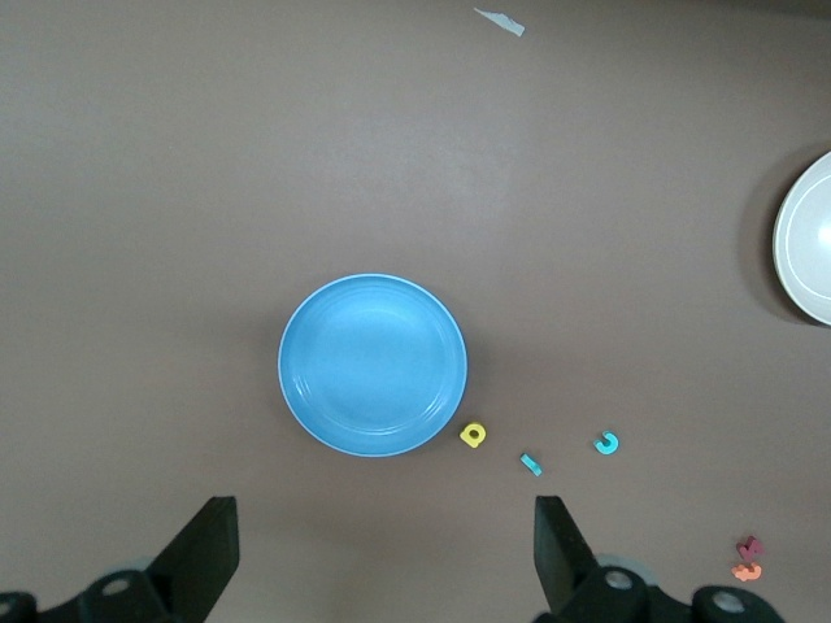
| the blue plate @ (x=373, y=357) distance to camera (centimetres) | 54.7 |
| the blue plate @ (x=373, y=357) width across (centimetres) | 19.7 |
